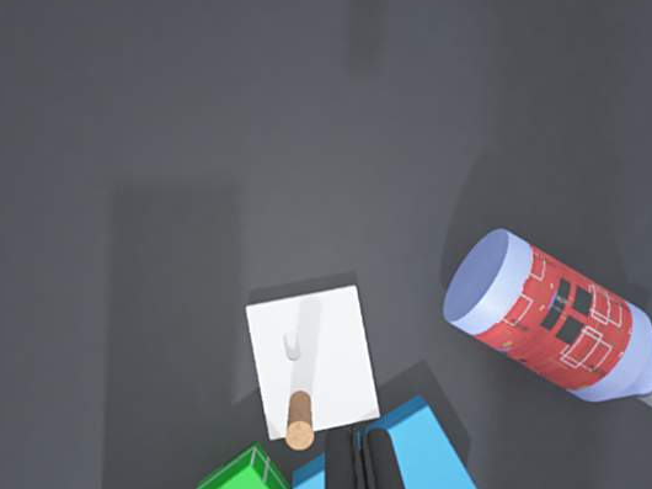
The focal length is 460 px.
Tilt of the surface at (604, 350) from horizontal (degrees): 8
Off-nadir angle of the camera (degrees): 3
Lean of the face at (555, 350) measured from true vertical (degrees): 57
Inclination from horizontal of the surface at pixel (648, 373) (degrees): 36
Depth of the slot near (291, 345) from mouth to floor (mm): 6
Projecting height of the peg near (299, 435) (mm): 56
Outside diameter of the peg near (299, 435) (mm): 15
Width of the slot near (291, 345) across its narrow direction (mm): 10
